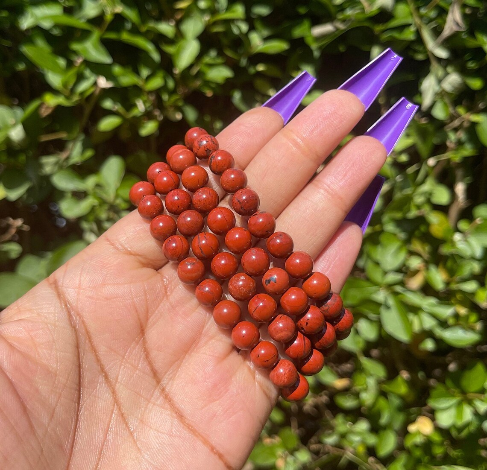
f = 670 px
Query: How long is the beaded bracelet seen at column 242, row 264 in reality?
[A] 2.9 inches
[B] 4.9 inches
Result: A
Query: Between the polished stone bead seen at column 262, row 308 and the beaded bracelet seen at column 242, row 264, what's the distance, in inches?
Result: 0.5 inches
